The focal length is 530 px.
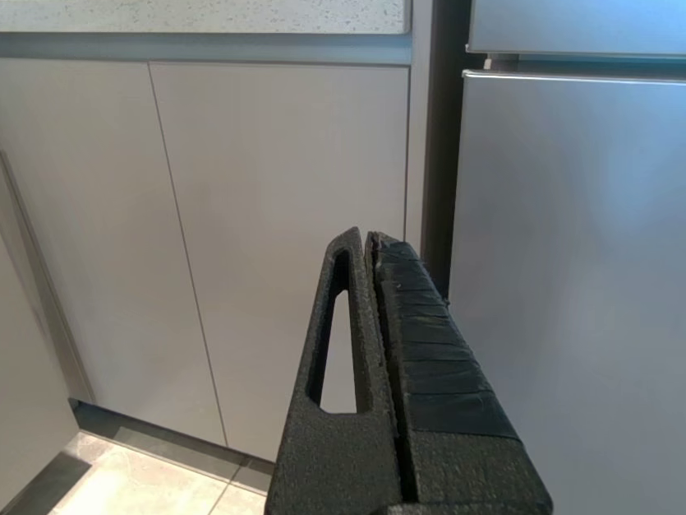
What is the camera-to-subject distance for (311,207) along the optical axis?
644 mm

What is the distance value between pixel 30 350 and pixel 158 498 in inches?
14.46

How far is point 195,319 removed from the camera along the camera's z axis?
0.813m

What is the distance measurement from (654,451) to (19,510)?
1.052 metres

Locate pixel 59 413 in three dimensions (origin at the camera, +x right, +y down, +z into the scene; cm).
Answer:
(-51.8, 28.4, 93.4)

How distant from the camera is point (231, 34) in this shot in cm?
57.0

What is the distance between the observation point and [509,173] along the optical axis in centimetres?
46.8

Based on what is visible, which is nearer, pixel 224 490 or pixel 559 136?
pixel 559 136

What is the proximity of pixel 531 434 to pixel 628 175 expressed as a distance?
0.311 meters

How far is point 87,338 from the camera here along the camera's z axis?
0.933 meters

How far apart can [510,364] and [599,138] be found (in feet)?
0.815

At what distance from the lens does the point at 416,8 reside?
511 millimetres

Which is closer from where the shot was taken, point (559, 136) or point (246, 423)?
point (559, 136)

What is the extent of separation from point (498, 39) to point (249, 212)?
369 millimetres

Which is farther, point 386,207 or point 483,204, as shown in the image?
point 386,207

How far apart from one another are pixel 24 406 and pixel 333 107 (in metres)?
0.727

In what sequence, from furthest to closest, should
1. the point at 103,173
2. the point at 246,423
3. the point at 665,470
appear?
the point at 246,423 → the point at 103,173 → the point at 665,470

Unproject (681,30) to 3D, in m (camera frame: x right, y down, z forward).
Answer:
(0.233, -0.156, 0.371)

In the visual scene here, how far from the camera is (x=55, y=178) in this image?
0.765 m

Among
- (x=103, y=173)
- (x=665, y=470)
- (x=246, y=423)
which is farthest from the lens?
(x=246, y=423)

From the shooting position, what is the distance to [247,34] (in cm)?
56.4

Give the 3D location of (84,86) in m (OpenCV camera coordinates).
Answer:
(-0.332, -0.218, 0.668)

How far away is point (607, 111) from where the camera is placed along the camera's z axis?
41.1 centimetres
